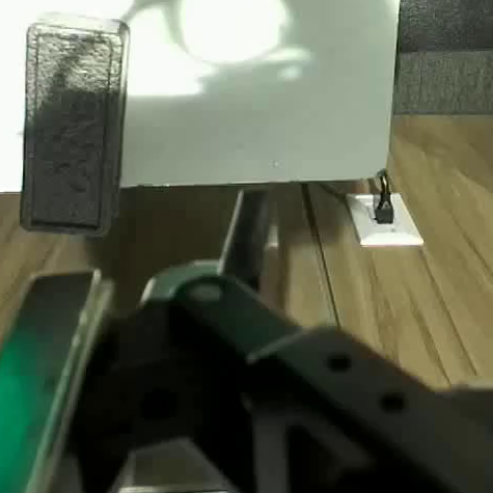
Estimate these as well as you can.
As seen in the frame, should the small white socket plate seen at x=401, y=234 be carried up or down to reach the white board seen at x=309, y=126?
Up

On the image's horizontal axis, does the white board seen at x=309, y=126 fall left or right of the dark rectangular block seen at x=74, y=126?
Right

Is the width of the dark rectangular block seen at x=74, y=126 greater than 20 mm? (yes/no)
Yes

